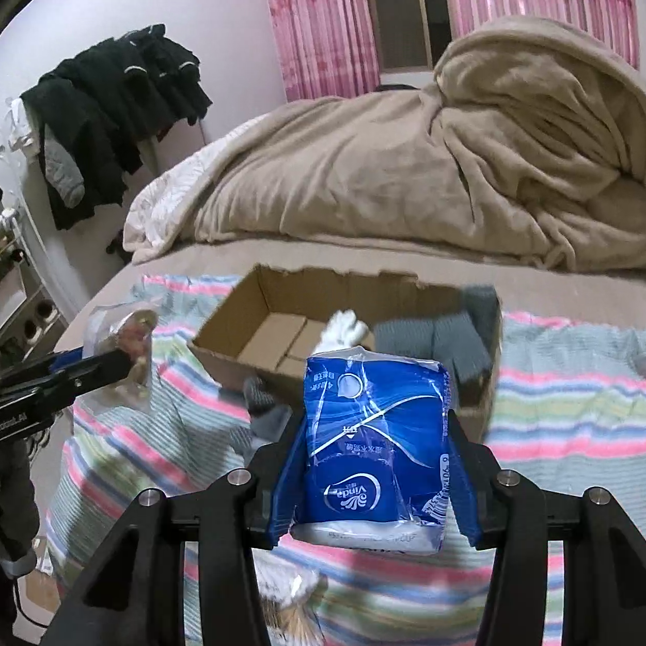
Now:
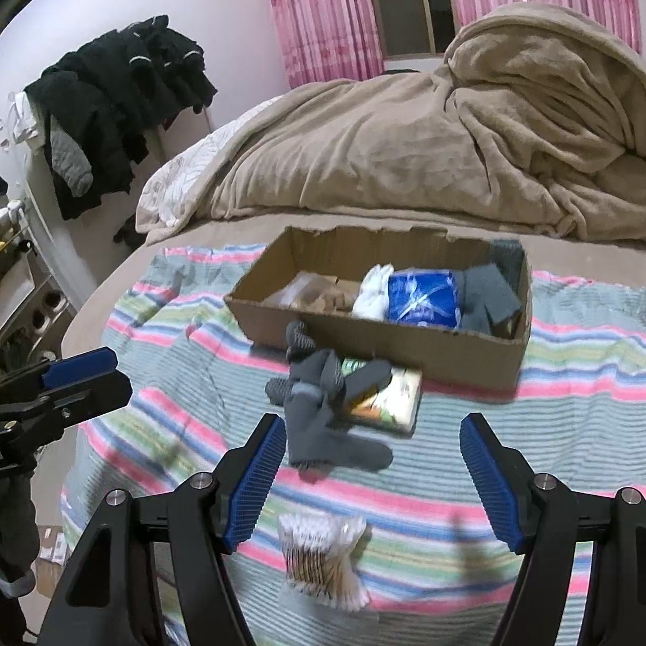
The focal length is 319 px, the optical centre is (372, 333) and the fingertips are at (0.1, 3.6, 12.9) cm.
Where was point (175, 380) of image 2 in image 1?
[147, 420]
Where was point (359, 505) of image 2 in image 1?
[317, 555]
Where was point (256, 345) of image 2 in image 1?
[224, 388]
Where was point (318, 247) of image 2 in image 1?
[287, 286]
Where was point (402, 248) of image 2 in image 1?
[371, 292]
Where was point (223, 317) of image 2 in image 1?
[192, 358]
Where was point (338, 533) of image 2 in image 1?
[292, 585]
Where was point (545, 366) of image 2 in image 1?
[515, 425]
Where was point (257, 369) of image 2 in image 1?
[223, 414]
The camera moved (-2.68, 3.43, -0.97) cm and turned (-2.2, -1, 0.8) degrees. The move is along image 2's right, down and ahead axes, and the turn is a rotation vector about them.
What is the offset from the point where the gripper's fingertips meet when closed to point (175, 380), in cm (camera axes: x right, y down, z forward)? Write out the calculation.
Same point in image 1: (147, 420)
Lens distortion: too large to triangulate
Depth ~ 27.4 cm
Right of the camera ~ -19.8 cm
Down from the camera ~ 4.7 cm
Offset = (right, down, depth) - fingertips = (-19.8, 4.7, 27.4) - (0.1, 3.6, 12.9) = (-19.9, 1.1, 14.5) cm
Between the fingers? no
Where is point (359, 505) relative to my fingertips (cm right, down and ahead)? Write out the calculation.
Same point in image 1: (317, 555)
Lens distortion: too large to triangulate
Depth ~ 21.1 cm
Right of the camera ~ -1.0 cm
Down from the camera ~ 12.7 cm
Offset = (right, down, depth) - fingertips = (-1.0, 12.7, 21.1) - (0.1, 3.6, 12.9) = (-1.1, 9.1, 8.2) cm
Between the fingers? no
